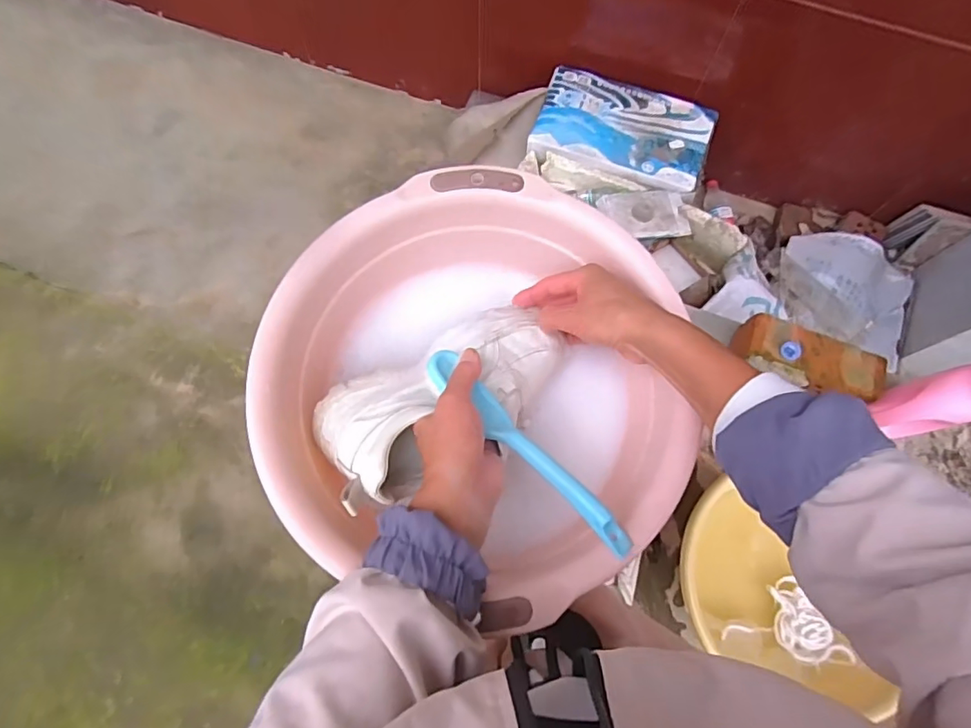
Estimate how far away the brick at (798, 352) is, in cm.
93.8
